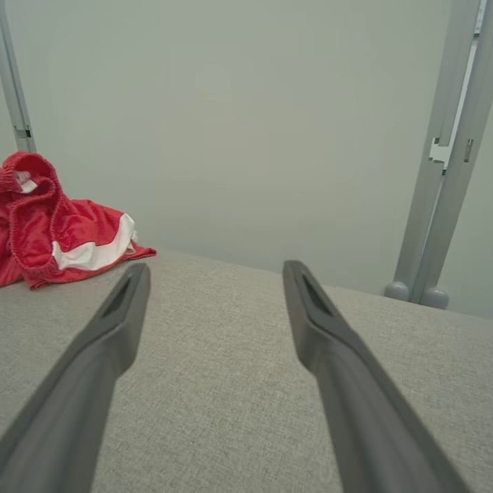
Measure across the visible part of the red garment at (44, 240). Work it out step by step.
Physical size ≈ 14.7 cm
Endpoints: (44, 284), (46, 161)
Size in the image = √((46 − 44)² + (284 − 161)²) = 123 px
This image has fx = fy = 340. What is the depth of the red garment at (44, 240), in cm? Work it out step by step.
Depth = focal length × physical size ÷ size in the image = 340 × 14.7 ÷ 123 = 40.6 cm
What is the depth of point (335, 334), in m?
0.077
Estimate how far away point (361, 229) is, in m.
0.627
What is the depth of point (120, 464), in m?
0.200
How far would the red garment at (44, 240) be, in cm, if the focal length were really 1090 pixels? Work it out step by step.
Depth = focal length × physical size ÷ size in the image = 1090 × 14.7 ÷ 123 = 130.3 cm
